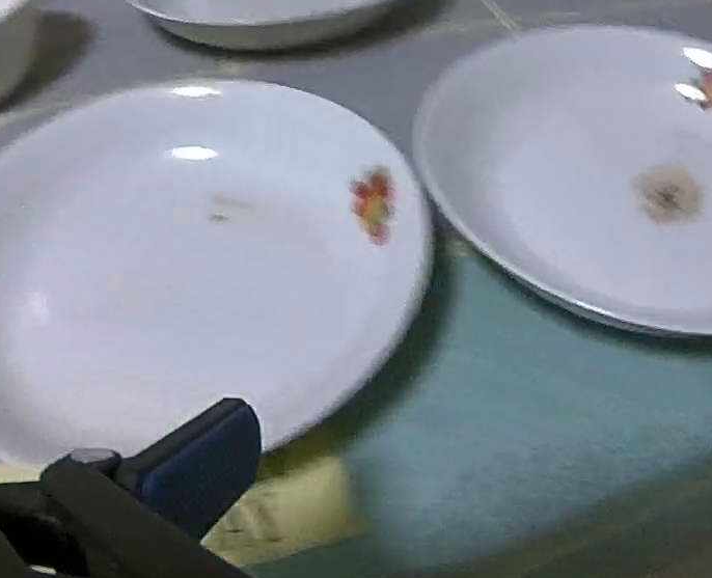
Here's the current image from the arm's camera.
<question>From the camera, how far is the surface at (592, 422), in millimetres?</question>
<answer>236 millimetres</answer>
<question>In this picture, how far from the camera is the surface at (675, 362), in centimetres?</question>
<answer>24.8 centimetres</answer>
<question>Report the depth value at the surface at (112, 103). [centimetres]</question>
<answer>32.1 centimetres</answer>
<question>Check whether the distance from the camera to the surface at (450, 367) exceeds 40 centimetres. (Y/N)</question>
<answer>N</answer>
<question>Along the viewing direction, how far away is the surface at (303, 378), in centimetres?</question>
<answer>24.5 centimetres</answer>
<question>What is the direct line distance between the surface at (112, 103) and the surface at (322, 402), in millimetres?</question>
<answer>178 millimetres</answer>
